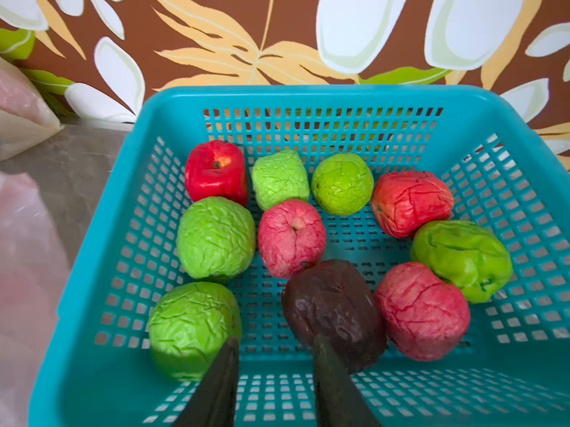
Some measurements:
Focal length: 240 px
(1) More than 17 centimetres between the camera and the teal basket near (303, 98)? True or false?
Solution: True
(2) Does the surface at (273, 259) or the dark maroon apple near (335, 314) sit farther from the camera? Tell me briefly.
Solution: Probably the surface at (273, 259).
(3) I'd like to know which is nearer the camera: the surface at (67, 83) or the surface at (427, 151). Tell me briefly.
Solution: It looks like the surface at (427, 151) is nearer.
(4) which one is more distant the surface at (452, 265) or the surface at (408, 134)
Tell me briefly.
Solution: The farther one is the surface at (408, 134).
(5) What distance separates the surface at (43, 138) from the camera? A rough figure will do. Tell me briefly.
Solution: About 31 centimetres from the camera.
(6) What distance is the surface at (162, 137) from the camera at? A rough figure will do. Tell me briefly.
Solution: About 22 centimetres.
